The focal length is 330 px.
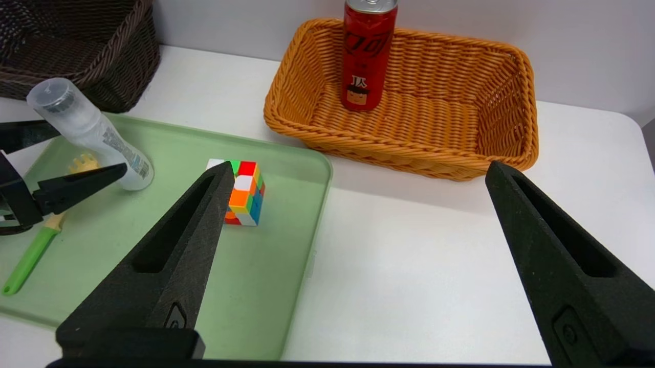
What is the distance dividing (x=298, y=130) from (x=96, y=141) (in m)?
0.20

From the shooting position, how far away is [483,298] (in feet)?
1.15

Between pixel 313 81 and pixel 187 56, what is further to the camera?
pixel 187 56

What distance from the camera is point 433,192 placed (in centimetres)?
41.4

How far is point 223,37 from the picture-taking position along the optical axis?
20.40 inches

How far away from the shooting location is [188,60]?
0.54m

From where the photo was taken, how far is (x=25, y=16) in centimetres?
53.2

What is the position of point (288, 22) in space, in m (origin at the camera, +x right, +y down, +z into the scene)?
(-0.060, -0.233, 0.471)

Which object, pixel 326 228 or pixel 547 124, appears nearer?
pixel 326 228

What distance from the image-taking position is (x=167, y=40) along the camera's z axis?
21.74 inches

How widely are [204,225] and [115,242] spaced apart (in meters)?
0.36

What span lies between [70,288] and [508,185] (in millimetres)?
436

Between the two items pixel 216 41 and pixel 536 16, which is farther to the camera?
pixel 216 41

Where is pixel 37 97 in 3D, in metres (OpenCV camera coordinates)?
(-0.259, -0.078, 0.290)

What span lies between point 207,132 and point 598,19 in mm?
495

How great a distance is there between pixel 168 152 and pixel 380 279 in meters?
0.32

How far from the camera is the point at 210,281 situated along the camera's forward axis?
360 mm

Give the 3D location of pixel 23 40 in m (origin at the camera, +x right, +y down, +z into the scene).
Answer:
(-0.504, -0.240, 0.543)

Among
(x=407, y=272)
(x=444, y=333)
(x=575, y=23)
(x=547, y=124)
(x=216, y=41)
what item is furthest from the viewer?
(x=216, y=41)

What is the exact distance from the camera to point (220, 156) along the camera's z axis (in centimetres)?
44.1

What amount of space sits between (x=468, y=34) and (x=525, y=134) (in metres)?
0.16

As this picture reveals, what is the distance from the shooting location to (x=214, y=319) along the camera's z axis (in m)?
0.34

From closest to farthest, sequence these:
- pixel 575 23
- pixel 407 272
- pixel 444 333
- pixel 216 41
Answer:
pixel 444 333 → pixel 407 272 → pixel 575 23 → pixel 216 41
